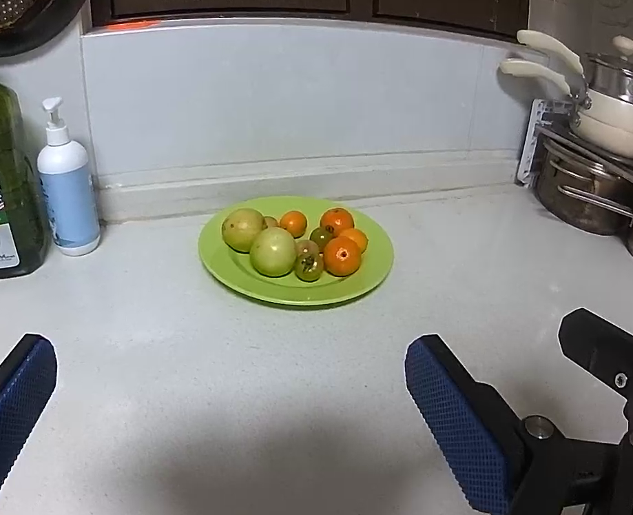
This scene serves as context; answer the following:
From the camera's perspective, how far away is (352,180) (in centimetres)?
61.7

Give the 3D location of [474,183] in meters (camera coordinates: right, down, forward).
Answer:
(0.286, -0.124, 0.711)

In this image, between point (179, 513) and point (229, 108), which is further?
point (229, 108)

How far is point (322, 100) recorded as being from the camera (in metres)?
0.547

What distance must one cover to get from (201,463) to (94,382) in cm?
11.8

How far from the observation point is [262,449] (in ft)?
0.926

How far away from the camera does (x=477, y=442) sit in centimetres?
8.0

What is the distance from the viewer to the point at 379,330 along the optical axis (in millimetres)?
401

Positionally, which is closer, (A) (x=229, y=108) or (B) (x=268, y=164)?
(A) (x=229, y=108)

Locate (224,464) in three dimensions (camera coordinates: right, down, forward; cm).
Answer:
(-5.8, 14.6, 26.8)

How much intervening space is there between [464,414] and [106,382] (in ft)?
1.011

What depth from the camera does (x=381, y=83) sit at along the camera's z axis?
1.850 ft

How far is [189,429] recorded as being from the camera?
287mm

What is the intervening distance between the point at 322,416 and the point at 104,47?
0.454 meters

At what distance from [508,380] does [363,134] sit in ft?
1.298

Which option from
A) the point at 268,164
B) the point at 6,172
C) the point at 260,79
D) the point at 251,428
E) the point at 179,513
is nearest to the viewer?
the point at 179,513

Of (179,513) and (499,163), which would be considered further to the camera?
(499,163)

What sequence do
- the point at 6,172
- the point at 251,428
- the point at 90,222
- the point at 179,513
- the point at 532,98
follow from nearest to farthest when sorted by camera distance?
the point at 179,513 → the point at 251,428 → the point at 6,172 → the point at 90,222 → the point at 532,98

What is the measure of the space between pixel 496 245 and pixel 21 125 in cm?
61.5

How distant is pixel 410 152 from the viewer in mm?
647

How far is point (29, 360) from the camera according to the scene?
0.085 m

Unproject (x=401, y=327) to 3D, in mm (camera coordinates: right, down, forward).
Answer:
(84, 68, 407)

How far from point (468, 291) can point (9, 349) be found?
1.577 feet
